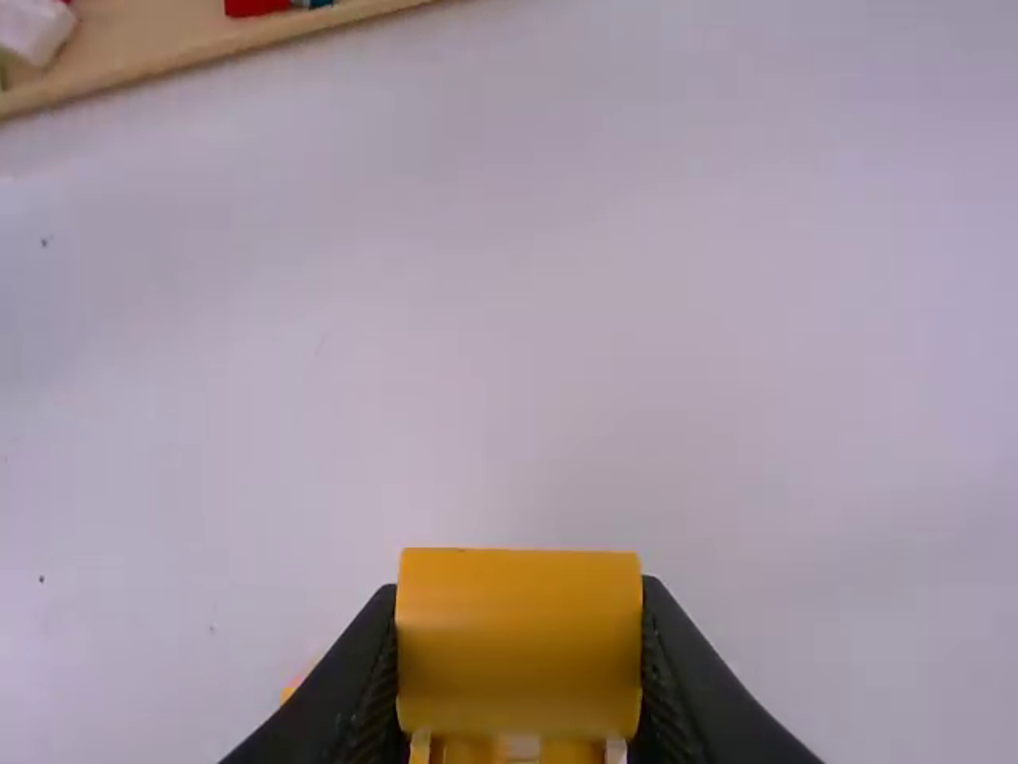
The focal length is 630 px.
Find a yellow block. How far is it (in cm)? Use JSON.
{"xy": [517, 640], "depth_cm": 7.9}
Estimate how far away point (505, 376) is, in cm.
24.7
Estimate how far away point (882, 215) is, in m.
0.263
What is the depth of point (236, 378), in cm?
25.0
